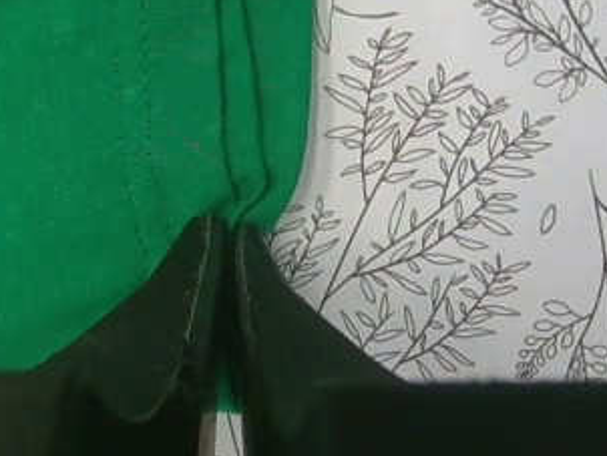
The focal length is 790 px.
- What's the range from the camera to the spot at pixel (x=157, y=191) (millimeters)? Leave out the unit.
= 147
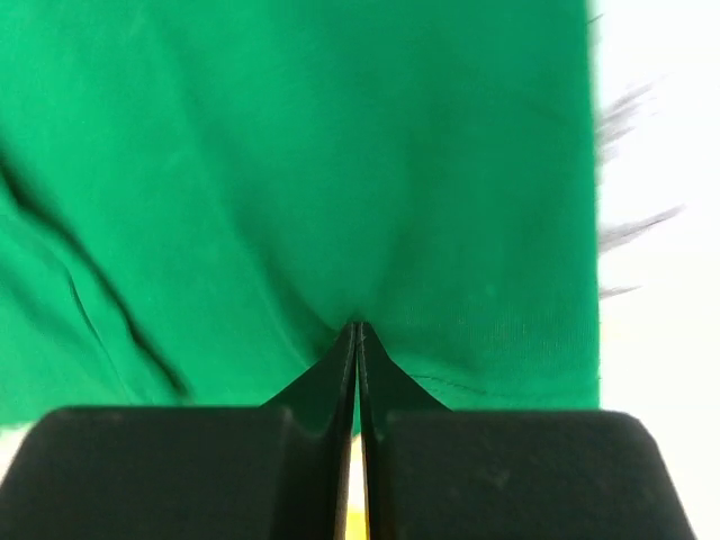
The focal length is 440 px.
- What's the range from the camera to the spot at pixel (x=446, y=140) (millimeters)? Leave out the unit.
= 109
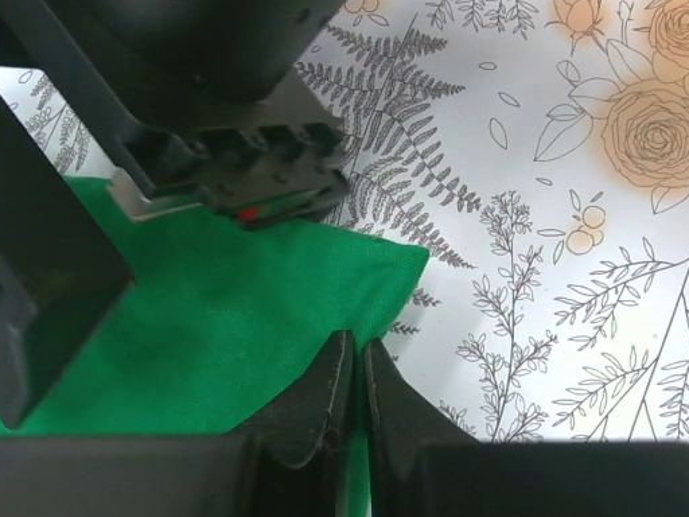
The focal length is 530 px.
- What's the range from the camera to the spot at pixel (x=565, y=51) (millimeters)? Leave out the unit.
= 196
